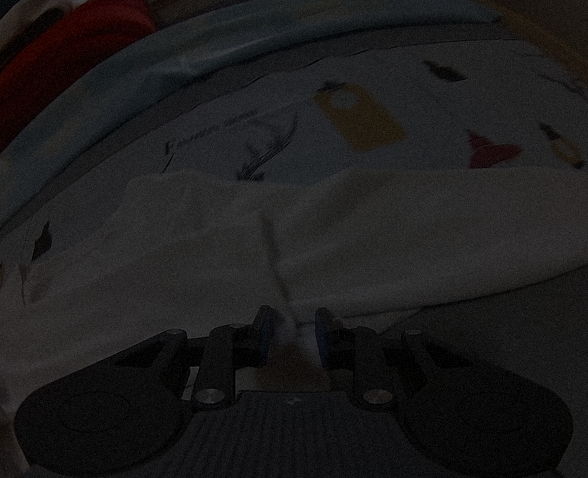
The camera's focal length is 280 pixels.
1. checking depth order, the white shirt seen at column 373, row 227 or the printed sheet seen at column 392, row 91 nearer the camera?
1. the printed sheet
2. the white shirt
2.
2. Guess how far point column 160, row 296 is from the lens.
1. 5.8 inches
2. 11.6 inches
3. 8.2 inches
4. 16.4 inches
3.
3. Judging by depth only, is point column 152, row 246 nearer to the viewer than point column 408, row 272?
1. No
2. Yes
1.
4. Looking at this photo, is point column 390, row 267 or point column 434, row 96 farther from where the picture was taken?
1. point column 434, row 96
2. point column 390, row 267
1.
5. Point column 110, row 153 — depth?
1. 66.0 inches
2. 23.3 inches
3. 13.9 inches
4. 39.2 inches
3.
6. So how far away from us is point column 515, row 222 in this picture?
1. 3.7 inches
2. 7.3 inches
2.
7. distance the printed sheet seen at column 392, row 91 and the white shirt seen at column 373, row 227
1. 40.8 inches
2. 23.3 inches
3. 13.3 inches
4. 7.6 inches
4.
